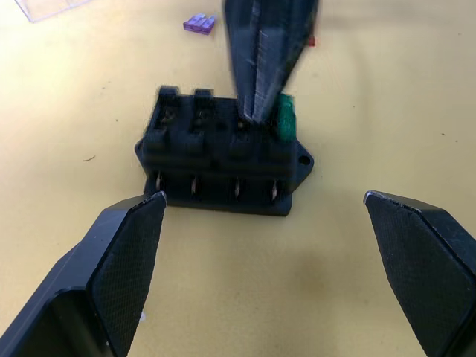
Any idea how wide the mauve fuse at pixel (199, 24) is in m? Tell me briefly.
=> Close to 0.019 metres.
Given the fuse box and the mauve fuse at pixel (199, 24), return the one farther from the camera. Answer in a sentence.
=> The mauve fuse is the farther one.
Let me know the depth of the green fuse at pixel (285, 121). In m, please. Answer in a sentence.
=> It's 0.112 metres away.
